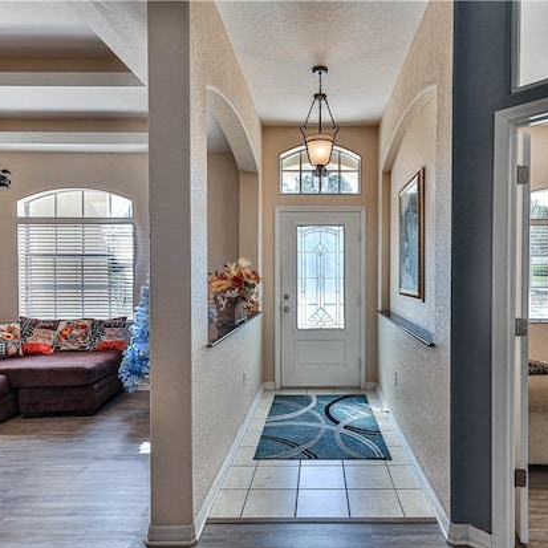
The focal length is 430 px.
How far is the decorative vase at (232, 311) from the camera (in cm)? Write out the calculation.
Opposite edges: (216, 311), (246, 311)
Physical size: about 26.1 cm
Size in the image = 246 - 216 = 30 px
Distance = focal length * physical size / size in the image = 430 * 26.1 / 30 = 374.1 cm
